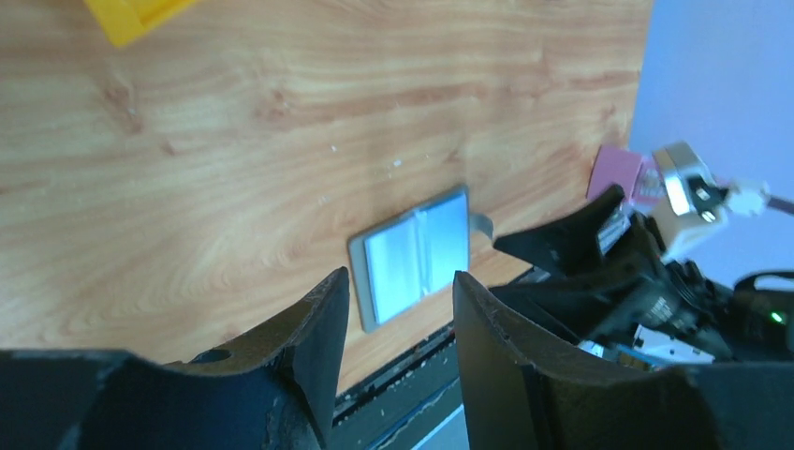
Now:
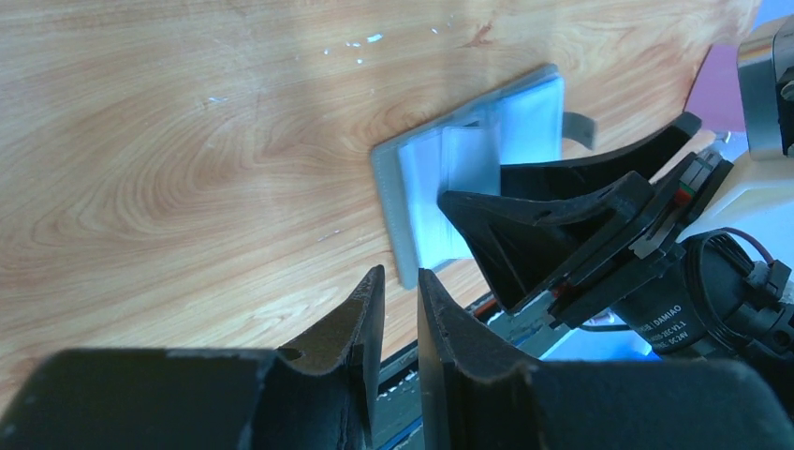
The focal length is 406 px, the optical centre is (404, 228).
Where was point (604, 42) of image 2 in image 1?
[525, 151]
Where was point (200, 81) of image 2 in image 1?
[320, 190]
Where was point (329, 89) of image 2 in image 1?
[374, 190]
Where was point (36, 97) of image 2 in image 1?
[259, 202]
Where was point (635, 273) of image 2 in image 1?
moved
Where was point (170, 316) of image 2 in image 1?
hidden
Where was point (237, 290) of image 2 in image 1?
hidden
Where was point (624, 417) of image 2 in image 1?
on the gripper
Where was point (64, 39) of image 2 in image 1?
[274, 176]
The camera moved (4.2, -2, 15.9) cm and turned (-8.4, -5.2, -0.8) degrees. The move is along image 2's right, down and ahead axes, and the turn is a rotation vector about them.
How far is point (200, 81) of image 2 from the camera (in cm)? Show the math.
In image 1: (320, 190)
Lens distortion: small
With the camera's turn undone = (320, 190) rotated by (8.4, 5.2, 0.8) degrees = (357, 129)
Disparity in x = 357 - 200 = 157 px
Pixels from centre = 357 - 404 = -47 px
Depth = (focal length * move right - pixels from centre * move ahead) / disparity = (406 * 4.2 - (-47) * 15.9) / 157 = (1705.2 - (-747.3)) / 157 = 2452.5 / 157 = 15.6 cm
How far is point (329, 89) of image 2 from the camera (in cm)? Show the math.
In image 1: (374, 190)
Lens distortion: small
With the camera's turn undone = (374, 190) rotated by (8.4, 5.2, 0.8) degrees = (412, 129)
Disparity in x = 412 - 329 = 83 px
Pixels from centre = 412 - 404 = 8 px
Depth = (focal length * move right - pixels from centre * move ahead) / disparity = (406 * 4.2 - 8 * 15.9) / 83 = (1705.2 - 127.2) / 83 = 1578 / 83 = 19.0 cm
